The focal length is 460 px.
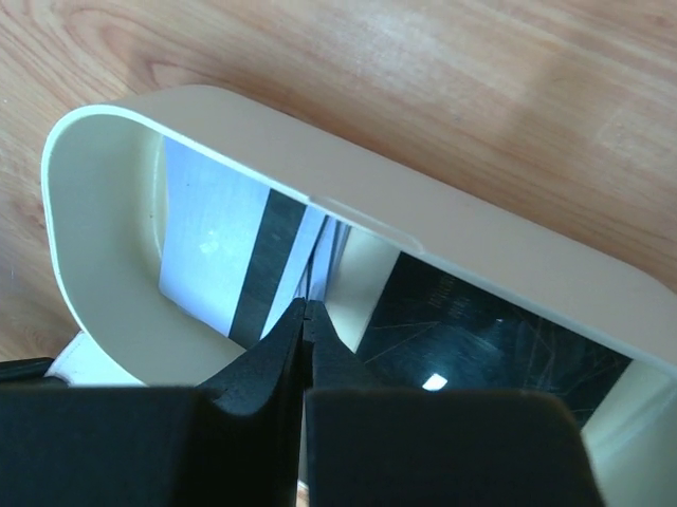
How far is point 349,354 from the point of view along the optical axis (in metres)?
0.097

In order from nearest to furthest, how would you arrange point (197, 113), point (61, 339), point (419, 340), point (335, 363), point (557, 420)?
point (557, 420) → point (335, 363) → point (197, 113) → point (419, 340) → point (61, 339)

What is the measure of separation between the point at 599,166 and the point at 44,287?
0.265 metres

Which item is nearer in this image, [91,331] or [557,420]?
[557,420]

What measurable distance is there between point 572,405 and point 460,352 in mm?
33

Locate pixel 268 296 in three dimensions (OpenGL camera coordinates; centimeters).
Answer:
(-2.5, -1.5, -15.8)

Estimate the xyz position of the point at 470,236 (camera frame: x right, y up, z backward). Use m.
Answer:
(0.028, 0.004, -0.098)

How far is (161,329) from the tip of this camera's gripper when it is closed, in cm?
6.5

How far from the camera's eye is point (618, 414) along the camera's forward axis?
0.128 metres

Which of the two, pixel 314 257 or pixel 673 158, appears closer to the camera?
pixel 673 158

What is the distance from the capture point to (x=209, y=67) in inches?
5.50

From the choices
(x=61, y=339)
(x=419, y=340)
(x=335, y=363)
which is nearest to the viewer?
(x=335, y=363)

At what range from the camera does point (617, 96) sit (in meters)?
0.102

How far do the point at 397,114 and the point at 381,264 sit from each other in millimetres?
44

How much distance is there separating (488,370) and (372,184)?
0.223 feet

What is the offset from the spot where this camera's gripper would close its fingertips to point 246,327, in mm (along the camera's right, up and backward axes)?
(-25, -9, -21)

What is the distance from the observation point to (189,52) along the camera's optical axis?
5.52 inches

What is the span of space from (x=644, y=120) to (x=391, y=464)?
0.106 m

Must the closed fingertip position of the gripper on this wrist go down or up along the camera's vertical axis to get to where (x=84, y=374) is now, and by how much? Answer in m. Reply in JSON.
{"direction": "down", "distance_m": 0.046}

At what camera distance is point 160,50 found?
0.472ft

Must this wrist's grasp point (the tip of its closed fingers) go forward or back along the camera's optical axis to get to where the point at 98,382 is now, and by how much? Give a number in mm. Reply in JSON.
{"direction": "forward", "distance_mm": 91}

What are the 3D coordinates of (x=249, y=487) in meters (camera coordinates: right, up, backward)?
(-0.011, -0.029, -0.055)

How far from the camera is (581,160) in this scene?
0.363ft

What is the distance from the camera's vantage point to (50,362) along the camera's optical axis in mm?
236

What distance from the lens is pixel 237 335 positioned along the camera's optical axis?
175 millimetres

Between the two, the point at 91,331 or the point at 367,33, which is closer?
the point at 367,33

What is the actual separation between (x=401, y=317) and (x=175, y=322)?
0.093 meters
